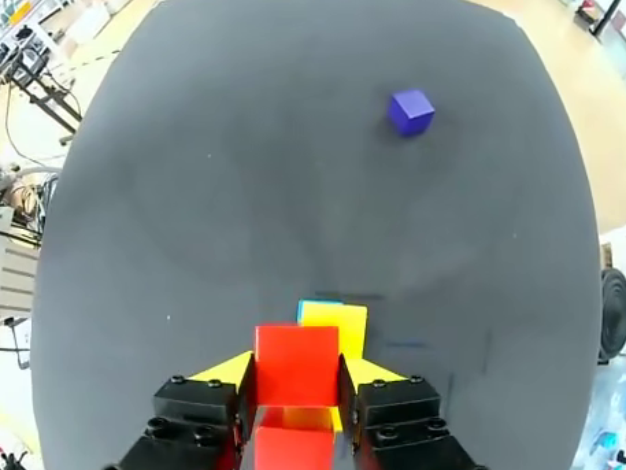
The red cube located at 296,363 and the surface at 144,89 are 14 inches apart.
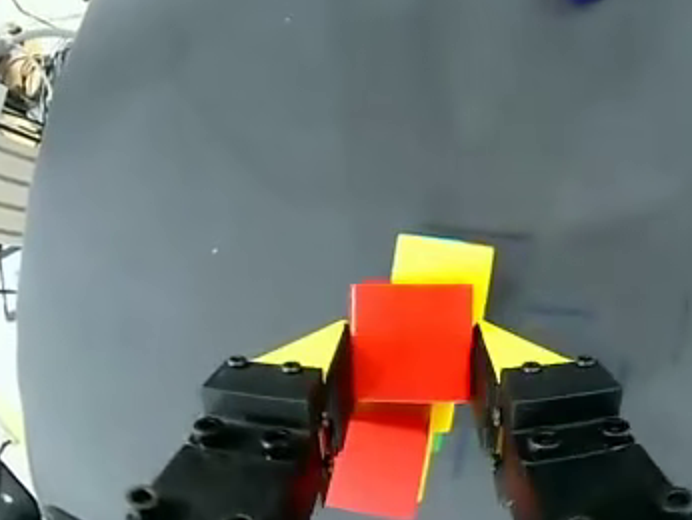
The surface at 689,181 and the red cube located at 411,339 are 8 inches apart.
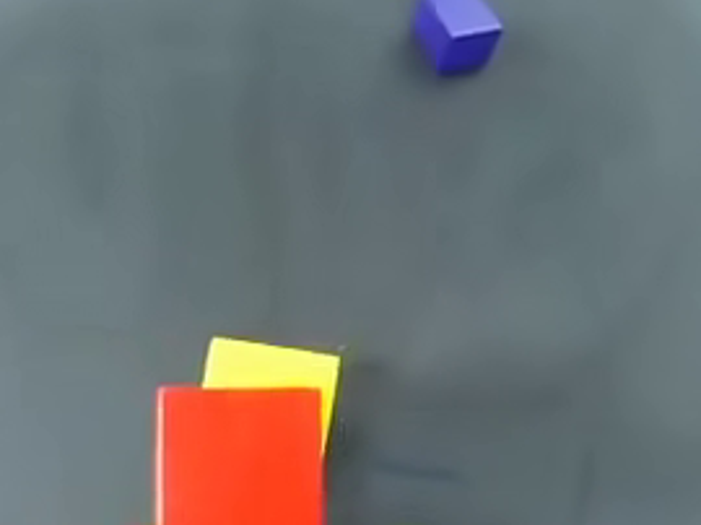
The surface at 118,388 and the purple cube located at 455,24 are 9 inches apart.
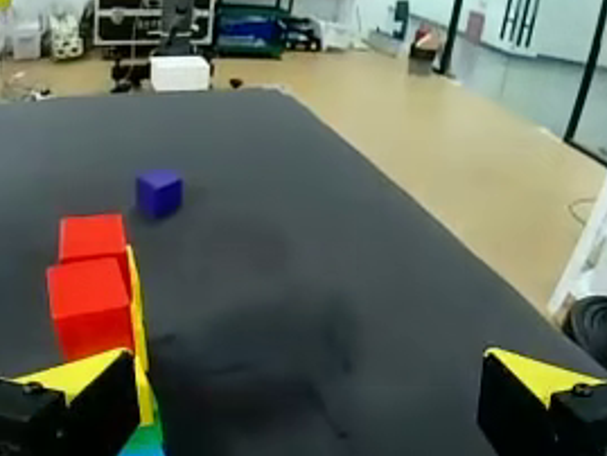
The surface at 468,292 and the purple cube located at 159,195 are 11 inches apart.
